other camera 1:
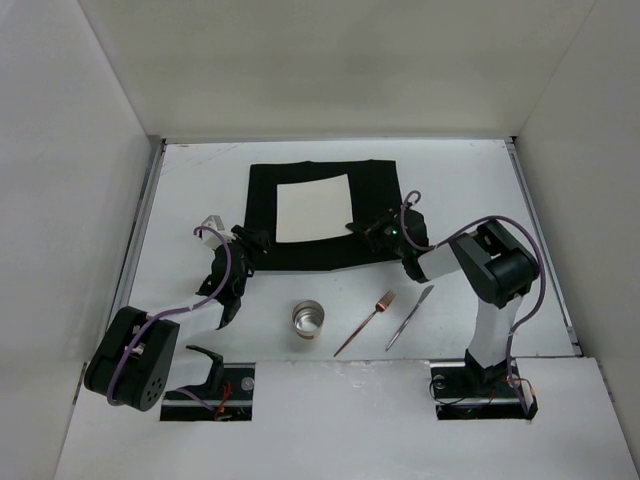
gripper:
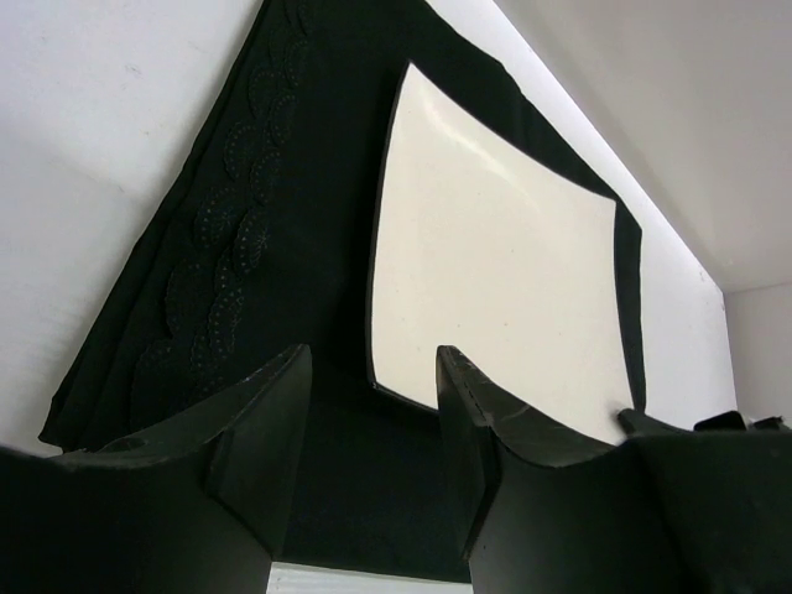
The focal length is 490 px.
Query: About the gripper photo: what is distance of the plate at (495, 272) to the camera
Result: 32.5 cm
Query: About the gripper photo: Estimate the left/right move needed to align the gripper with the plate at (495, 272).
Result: 7.1 cm right
